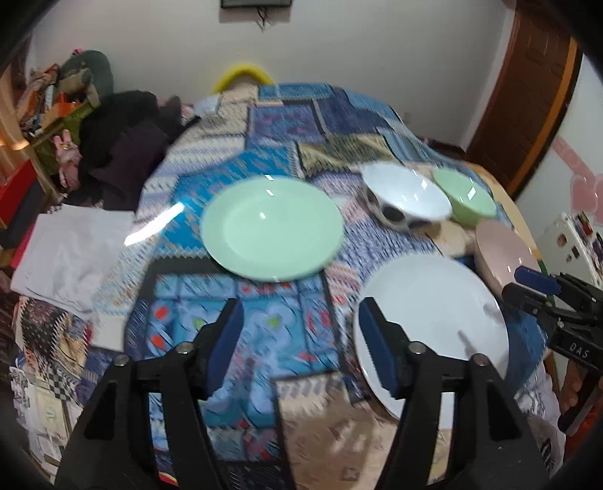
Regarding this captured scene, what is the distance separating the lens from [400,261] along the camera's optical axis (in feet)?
0.752

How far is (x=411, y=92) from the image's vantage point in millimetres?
1343

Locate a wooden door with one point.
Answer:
[528,94]

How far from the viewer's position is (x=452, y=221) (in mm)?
329

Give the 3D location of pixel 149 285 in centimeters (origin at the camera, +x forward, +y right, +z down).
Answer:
(21.9, -17.4, 4.8)

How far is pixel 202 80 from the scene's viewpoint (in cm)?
104.2

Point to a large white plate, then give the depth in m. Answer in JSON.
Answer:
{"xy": [433, 320], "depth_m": 0.206}

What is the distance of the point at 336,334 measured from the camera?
203mm

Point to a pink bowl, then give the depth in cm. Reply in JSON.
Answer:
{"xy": [501, 253], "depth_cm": 26.3}

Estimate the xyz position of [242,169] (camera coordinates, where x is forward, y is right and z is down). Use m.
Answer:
(0.360, -0.099, -0.122)

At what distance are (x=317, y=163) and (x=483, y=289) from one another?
0.320 m

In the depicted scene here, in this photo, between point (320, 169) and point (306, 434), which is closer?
point (306, 434)

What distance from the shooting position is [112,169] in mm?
373

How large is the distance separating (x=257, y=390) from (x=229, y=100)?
0.771m

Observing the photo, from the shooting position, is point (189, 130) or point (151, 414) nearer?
point (151, 414)

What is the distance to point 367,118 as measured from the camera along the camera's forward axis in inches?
22.42

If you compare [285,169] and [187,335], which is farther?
[285,169]

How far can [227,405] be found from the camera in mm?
153

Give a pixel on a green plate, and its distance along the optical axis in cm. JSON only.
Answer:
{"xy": [271, 230], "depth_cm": 29.0}

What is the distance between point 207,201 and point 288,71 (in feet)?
4.237

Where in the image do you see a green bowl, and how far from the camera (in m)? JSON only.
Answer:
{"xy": [464, 196], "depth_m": 0.368}

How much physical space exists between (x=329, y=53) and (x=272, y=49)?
1.141ft

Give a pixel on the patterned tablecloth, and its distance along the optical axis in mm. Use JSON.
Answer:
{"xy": [264, 342], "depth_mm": 198}
